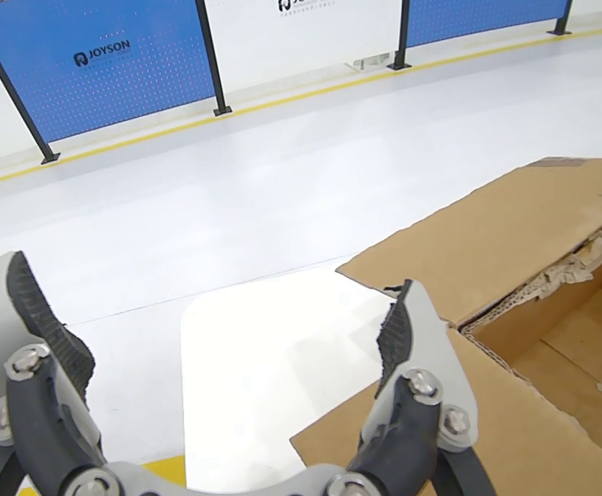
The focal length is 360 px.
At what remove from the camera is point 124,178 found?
2.073 metres

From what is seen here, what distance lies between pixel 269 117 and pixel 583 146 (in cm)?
174.0

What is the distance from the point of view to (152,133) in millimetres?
2559

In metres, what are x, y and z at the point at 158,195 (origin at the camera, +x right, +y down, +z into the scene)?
(-0.789, -0.298, 1.891)

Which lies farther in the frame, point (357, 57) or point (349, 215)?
point (357, 57)

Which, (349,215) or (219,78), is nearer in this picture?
(349,215)

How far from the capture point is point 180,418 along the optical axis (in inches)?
38.50

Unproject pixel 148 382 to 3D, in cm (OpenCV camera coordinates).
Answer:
(-48.4, 43.9, 105.6)

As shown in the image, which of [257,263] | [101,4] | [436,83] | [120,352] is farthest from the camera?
[436,83]

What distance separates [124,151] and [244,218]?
51.98 inches

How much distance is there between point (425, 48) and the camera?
3097 mm

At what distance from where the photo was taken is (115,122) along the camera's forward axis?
96.80 inches

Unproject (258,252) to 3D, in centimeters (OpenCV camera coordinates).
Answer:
(-17.5, 2.0, 150.0)

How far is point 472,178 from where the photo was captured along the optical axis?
6.034 ft

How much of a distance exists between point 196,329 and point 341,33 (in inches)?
109.80

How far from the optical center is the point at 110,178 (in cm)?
208.8

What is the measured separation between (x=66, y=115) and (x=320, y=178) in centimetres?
192.8

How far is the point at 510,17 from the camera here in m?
3.130

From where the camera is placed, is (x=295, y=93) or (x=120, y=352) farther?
(x=295, y=93)

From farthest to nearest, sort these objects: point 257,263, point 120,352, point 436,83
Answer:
point 436,83 > point 257,263 > point 120,352

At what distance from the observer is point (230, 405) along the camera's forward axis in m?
0.413

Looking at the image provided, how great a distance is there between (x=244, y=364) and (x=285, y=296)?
0.128 metres

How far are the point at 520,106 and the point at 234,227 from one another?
188.7cm
